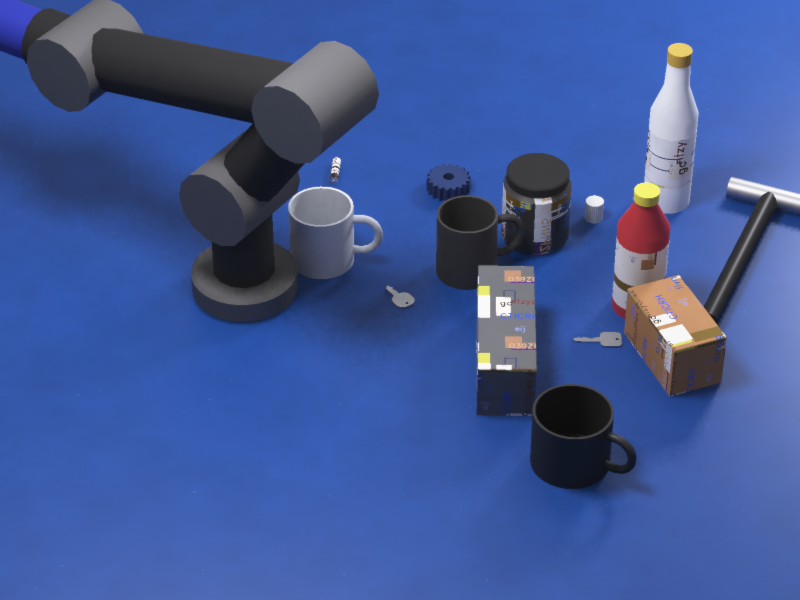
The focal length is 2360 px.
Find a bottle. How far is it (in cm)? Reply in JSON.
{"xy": [673, 133], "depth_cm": 293.9}
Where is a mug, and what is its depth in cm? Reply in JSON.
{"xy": [575, 437], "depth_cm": 259.0}
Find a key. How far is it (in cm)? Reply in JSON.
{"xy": [604, 340], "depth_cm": 282.6}
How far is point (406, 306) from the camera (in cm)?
287.2
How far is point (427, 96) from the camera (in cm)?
321.8
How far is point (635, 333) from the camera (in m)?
2.806
